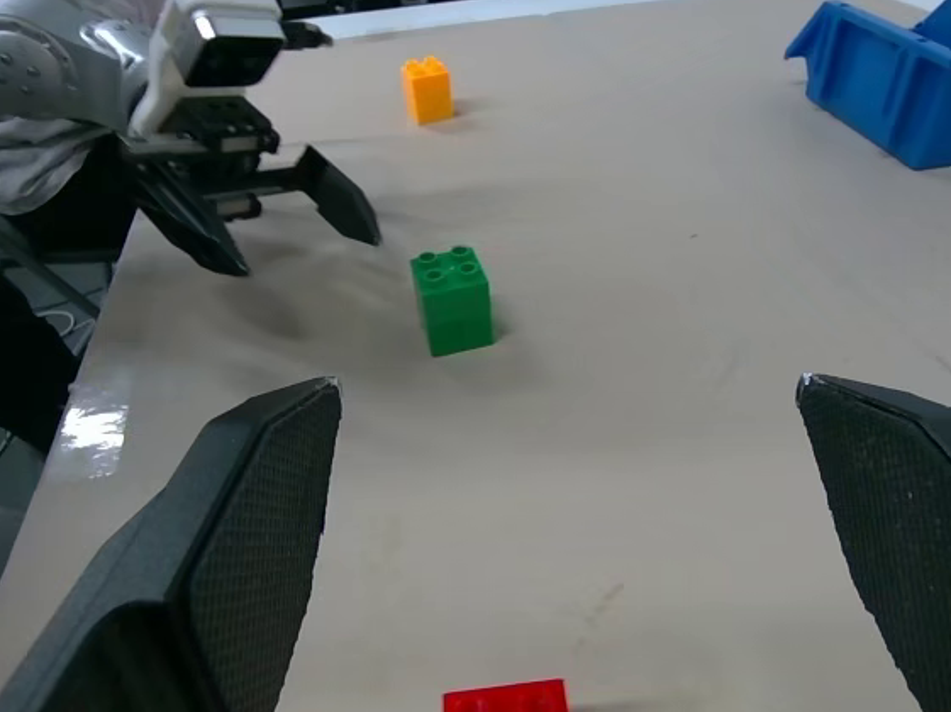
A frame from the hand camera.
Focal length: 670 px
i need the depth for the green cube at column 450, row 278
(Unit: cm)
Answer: 31 cm
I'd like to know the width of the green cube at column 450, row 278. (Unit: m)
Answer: 0.03 m
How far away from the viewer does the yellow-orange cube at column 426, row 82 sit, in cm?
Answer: 53 cm
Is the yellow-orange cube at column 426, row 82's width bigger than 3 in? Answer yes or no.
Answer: No
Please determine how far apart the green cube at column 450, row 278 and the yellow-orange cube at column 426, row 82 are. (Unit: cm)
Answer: 28 cm
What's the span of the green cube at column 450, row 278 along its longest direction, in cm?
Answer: 5 cm
